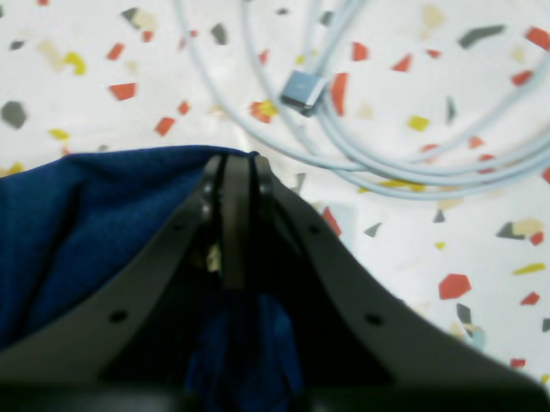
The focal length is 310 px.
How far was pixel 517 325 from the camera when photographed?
15.2 cm

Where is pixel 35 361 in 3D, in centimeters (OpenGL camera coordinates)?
(-3.6, -2.3, -4.4)

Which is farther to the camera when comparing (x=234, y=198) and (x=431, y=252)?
(x=431, y=252)

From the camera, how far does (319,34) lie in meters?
0.141

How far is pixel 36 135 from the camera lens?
145mm

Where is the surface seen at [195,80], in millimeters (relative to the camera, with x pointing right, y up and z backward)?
(-37, 58, -143)

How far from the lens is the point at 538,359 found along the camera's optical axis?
15.4cm

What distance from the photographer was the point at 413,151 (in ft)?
0.477

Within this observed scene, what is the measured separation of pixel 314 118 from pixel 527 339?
0.459 feet

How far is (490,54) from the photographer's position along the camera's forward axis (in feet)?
0.466

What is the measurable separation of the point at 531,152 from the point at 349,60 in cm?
8.8

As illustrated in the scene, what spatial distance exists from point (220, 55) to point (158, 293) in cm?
11.8

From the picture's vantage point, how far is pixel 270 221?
0.092 meters

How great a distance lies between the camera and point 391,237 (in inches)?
5.86

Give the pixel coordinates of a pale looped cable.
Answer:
[391,164]

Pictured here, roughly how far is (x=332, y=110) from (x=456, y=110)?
0.175ft

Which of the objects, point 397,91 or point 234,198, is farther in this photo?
point 397,91
